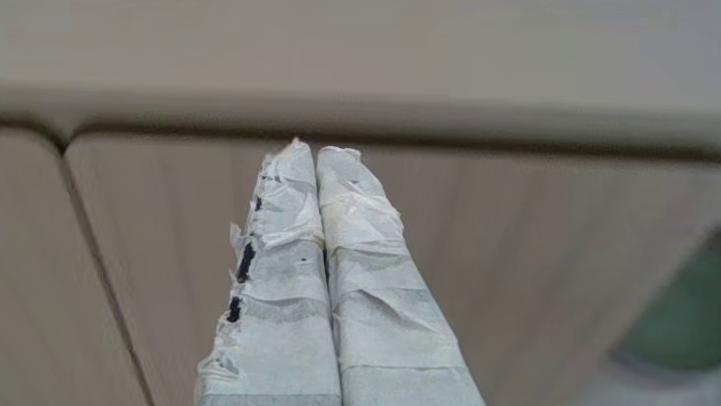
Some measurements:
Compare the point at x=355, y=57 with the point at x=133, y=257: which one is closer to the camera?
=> The point at x=355, y=57.
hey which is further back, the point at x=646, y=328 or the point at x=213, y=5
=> The point at x=646, y=328.
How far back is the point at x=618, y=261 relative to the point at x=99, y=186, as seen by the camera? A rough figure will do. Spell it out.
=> Seven centimetres.
